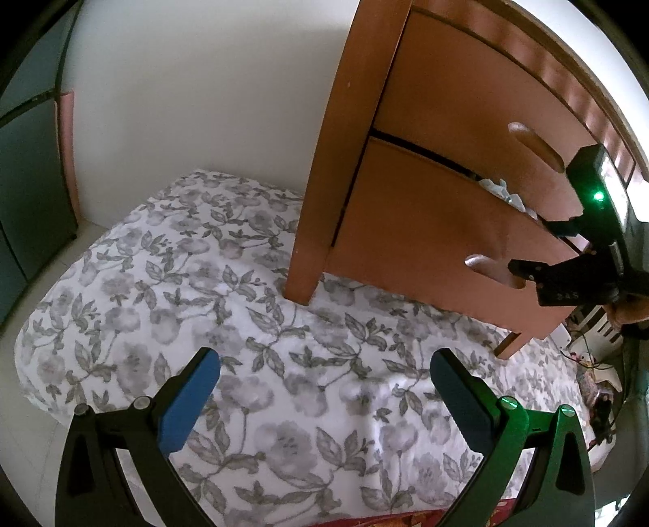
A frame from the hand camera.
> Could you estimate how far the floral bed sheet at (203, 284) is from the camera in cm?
around 36.6 centimeters
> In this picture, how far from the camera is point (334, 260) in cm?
around 31.3 centimeters
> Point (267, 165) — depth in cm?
around 63.5 centimeters
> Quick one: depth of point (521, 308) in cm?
around 29.8 centimeters
